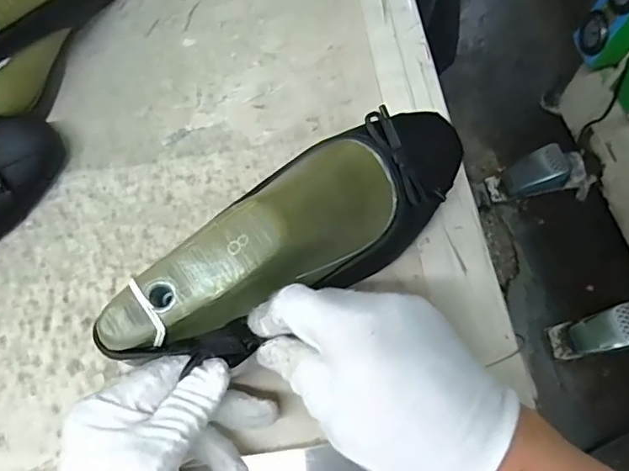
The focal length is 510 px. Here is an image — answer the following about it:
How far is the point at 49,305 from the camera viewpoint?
0.34m

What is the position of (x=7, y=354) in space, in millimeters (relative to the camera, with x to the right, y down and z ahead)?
(-197, 77, 329)

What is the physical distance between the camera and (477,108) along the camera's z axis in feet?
4.66

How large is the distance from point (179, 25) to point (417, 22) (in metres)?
0.21

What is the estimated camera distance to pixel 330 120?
398 mm

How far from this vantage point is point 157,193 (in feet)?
1.24

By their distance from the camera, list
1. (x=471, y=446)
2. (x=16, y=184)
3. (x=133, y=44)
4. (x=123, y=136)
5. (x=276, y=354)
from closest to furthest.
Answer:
(x=471, y=446) → (x=276, y=354) → (x=16, y=184) → (x=123, y=136) → (x=133, y=44)

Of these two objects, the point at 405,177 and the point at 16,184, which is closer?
the point at 405,177

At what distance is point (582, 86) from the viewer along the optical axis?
119.8cm

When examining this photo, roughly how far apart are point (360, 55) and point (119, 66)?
0.662 feet

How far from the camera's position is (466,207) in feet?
1.20

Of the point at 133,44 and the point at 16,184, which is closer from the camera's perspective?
the point at 16,184

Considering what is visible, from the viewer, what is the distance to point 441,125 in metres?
0.35

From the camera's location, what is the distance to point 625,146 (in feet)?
3.68

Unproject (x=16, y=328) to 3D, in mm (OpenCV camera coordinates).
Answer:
(-196, 61, 337)

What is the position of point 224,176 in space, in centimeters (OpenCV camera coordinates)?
(-6.8, -4.5, 38.4)

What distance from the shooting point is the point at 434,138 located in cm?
34.1

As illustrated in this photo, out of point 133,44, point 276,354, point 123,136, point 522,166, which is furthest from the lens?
point 522,166

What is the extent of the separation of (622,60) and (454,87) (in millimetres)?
473

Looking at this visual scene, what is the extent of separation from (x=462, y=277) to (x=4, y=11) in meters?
0.37

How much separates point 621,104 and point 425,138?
1003 mm

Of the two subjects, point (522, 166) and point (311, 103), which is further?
point (522, 166)

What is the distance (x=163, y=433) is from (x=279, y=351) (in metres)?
0.07
